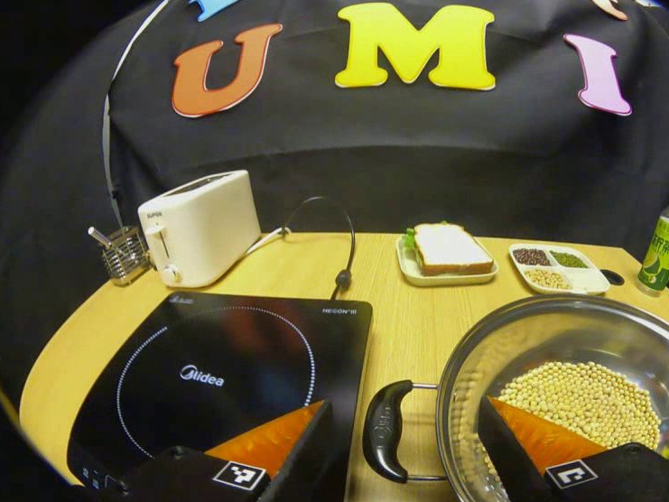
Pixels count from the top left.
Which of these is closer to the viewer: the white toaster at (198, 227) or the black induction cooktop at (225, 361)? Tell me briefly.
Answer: The black induction cooktop is nearer the lens.
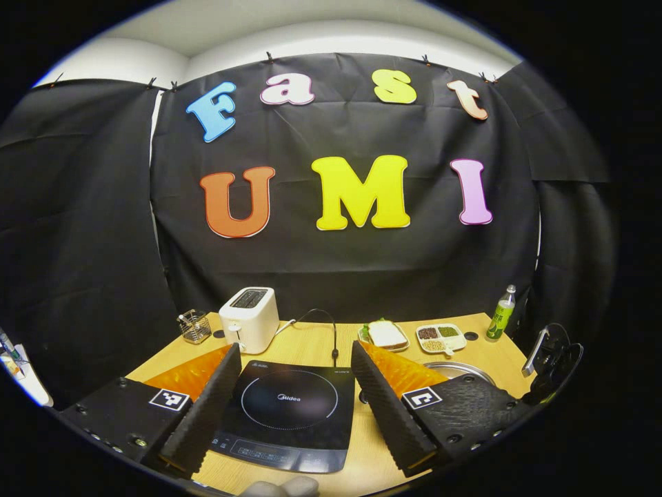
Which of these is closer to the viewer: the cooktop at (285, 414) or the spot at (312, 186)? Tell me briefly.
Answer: The cooktop at (285, 414) is nearer the lens.
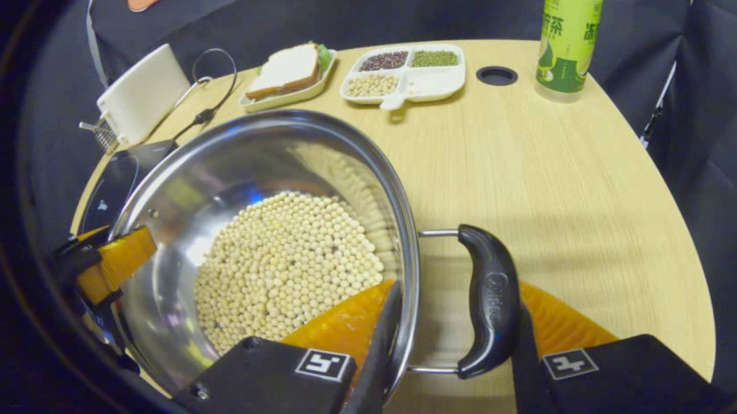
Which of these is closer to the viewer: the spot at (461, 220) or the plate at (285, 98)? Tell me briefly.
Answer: The spot at (461, 220) is nearer the lens.
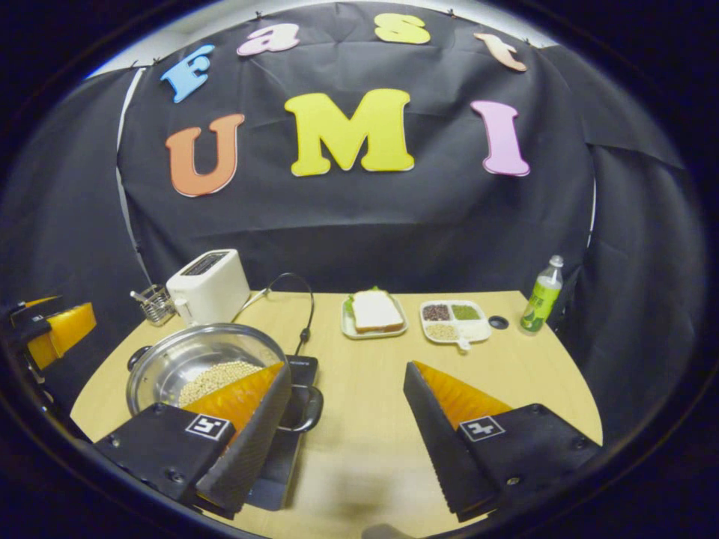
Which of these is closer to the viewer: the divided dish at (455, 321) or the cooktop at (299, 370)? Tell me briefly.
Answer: The cooktop is nearer the lens.
